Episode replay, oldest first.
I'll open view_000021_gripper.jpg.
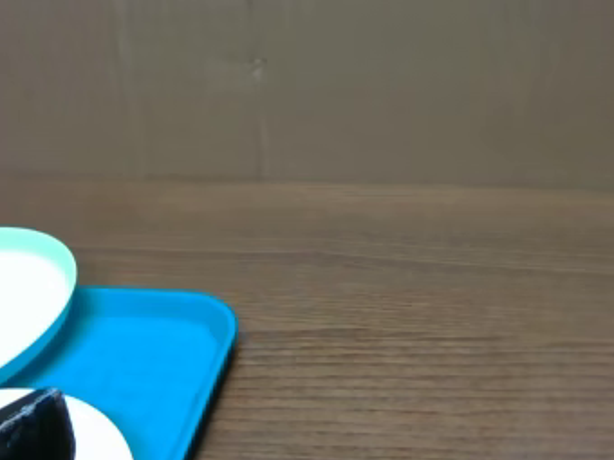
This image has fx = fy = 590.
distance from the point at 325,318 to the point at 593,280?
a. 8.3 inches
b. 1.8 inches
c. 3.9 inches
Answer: a
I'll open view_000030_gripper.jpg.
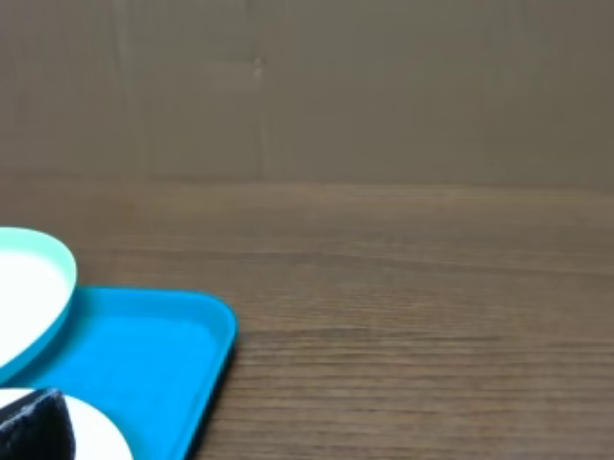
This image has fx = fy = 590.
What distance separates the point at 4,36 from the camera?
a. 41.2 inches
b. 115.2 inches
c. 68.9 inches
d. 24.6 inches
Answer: d
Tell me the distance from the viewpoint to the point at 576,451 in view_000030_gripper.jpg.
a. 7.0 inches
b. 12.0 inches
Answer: b
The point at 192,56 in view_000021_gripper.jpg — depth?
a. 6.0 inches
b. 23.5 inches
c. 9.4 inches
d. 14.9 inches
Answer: b
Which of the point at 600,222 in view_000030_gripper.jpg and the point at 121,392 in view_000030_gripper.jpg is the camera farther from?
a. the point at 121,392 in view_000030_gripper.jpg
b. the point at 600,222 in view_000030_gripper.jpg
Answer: b
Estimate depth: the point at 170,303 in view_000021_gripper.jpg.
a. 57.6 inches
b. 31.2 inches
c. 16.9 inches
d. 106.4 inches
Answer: c
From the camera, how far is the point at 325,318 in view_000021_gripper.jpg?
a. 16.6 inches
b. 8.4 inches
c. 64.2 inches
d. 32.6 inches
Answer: a
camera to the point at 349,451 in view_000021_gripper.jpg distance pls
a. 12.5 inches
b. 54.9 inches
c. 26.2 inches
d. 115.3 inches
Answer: a
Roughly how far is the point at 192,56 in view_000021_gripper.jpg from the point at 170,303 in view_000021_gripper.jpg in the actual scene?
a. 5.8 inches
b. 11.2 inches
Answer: b
